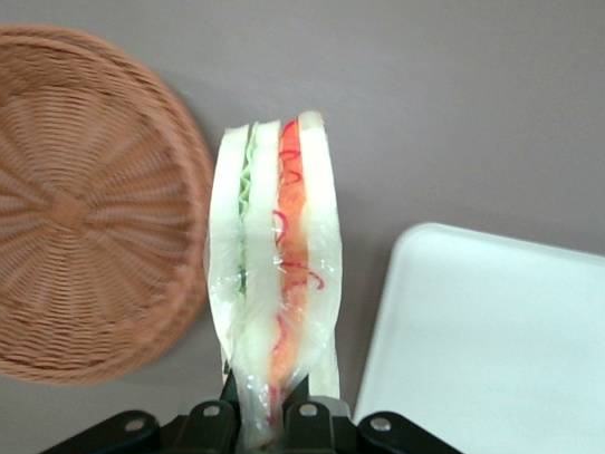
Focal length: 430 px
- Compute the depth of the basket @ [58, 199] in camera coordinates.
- about 389 mm
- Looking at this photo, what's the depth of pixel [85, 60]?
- about 336 mm
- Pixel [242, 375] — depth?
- about 133 mm
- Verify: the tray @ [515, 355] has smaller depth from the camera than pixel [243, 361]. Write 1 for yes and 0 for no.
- 0
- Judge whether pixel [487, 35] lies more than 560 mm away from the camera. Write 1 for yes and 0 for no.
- 0
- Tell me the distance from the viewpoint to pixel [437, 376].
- about 409 mm
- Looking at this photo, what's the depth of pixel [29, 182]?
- about 389 mm
